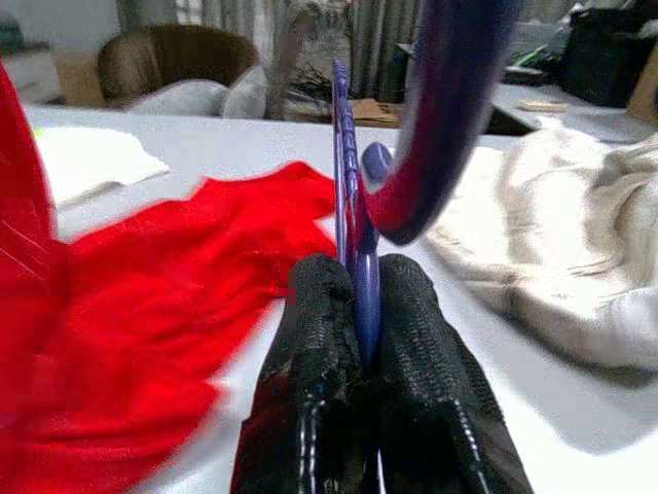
Input: Okay, the point at (464, 216) versus the point at (140, 251): which one's closer to the camera? Answer in a sentence.
Output: Between the point at (464, 216) and the point at (140, 251), the one closer to the camera is the point at (140, 251).
Input: Which object, the point at (443, 359) or the point at (573, 215), has more distance to the camera? Answer in a sentence.
Output: Between the point at (443, 359) and the point at (573, 215), the greater distance from the camera belongs to the point at (573, 215).
Input: Less than 50 cm from the camera: is that where the point at (96, 262) is?
Output: yes
Input: How far does the camera sit from the point at (468, 36)? Answer in a sentence.
Output: The camera sees the point at (468, 36) at a depth of 6.2 cm.
Input: Is the camera more than 40 cm away from the point at (136, 445)?
Output: no
Input: What is the distance between the point at (96, 262) and the point at (443, 359), measured point to point? Answer in a sentence.
Output: A straight line from the point at (96, 262) to the point at (443, 359) would be 32.9 cm long.
Input: Estimate the distance that separates the point at (468, 36) and the point at (573, 215). Answer in a sentence.
Output: distance from the point at (468, 36) to the point at (573, 215) is roughly 43.4 cm
